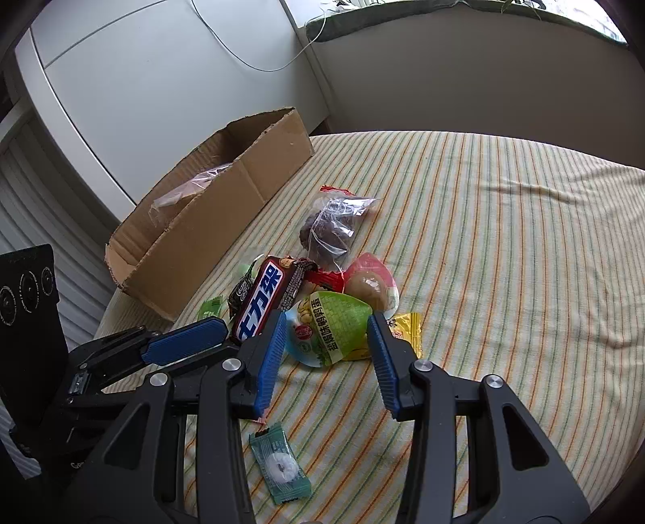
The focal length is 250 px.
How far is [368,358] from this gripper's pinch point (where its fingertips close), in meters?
0.030

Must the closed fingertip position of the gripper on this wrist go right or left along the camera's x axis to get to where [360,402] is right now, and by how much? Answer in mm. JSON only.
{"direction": "right", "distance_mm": 18}

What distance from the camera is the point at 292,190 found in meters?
0.248

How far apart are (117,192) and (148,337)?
0.304m

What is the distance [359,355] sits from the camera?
0.122m

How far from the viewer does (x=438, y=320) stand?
123 millimetres

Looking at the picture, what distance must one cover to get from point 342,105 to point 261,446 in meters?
0.809

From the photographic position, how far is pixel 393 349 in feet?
0.286

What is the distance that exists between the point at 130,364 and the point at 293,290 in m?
0.123

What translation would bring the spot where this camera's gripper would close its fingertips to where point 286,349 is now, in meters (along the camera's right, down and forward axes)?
(-0.022, 0.016, 0.002)

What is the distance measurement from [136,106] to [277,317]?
43.1 centimetres

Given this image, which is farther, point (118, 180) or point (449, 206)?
point (118, 180)

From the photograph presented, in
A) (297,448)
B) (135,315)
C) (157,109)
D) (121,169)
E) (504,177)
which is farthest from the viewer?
(157,109)

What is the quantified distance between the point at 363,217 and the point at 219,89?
0.446 metres

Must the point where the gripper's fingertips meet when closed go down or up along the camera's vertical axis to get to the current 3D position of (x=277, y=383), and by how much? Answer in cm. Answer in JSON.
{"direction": "down", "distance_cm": 3.9}

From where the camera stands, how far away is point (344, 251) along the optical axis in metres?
0.160

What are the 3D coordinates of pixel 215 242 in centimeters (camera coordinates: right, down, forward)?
(-9.6, -1.1, 20.7)

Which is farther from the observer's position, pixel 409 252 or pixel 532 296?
pixel 409 252

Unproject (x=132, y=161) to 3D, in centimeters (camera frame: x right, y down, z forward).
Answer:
(-31.3, -15.4, 29.6)

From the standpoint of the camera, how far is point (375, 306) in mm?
132

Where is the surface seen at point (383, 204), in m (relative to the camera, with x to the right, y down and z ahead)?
(0.048, -0.041, 0.192)

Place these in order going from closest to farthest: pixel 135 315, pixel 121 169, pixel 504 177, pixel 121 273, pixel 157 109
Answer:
pixel 504 177 < pixel 121 273 < pixel 135 315 < pixel 121 169 < pixel 157 109

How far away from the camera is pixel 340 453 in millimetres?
94

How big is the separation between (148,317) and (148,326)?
0.011 m

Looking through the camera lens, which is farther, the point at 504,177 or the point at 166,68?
the point at 166,68

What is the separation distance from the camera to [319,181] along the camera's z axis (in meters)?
0.240

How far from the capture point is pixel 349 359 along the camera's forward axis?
12.3 centimetres
